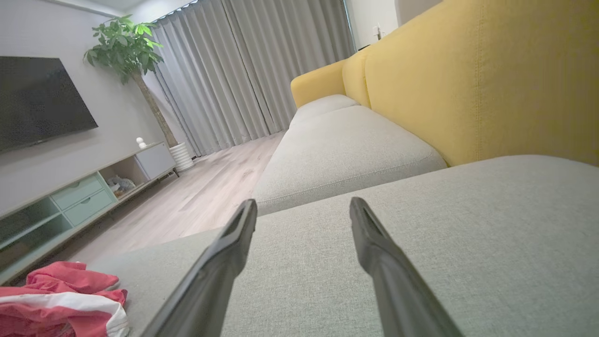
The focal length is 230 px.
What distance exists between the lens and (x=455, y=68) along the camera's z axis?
1.606 feet

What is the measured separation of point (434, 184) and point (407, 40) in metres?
0.581

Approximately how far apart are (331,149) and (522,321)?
622mm

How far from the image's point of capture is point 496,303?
0.618 feet

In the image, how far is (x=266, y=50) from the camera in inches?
125.68

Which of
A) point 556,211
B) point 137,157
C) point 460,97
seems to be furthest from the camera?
point 137,157

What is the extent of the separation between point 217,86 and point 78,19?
1.637 metres

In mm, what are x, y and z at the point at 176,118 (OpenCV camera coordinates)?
(-1965, -1101, 3645)

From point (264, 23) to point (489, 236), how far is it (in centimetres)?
367.2

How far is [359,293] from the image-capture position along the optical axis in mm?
235

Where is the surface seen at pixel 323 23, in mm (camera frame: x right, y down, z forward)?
(307, -2172, 3024)

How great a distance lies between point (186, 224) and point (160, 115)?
2.203m

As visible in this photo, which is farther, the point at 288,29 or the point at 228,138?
the point at 228,138

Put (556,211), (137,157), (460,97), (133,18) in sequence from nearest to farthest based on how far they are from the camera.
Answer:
(556,211), (460,97), (137,157), (133,18)

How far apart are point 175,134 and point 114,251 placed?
249.1cm

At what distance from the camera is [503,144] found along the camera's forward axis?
0.487 meters

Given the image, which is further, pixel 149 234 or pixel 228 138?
pixel 228 138

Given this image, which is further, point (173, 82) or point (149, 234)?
point (173, 82)

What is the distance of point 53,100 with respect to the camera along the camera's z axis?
1941mm

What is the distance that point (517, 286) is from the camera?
0.194m

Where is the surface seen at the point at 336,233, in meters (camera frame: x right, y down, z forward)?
(0.053, 0.066, 0.331)

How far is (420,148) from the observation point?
0.619 m

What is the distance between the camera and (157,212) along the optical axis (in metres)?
1.946
